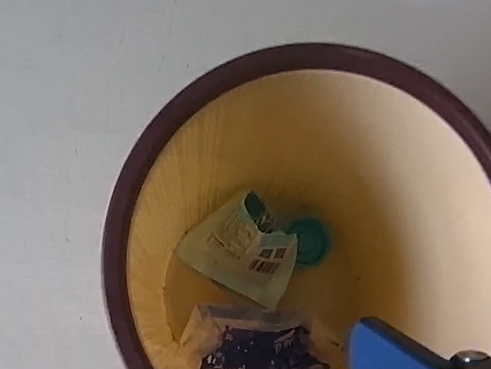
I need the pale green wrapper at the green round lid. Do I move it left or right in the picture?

right

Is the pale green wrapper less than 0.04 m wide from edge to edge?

no

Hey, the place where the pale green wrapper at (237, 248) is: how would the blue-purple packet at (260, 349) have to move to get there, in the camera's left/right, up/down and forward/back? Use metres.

0.019 to the left, then 0.086 up, then 0.025 forward

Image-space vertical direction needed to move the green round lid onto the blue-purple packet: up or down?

down

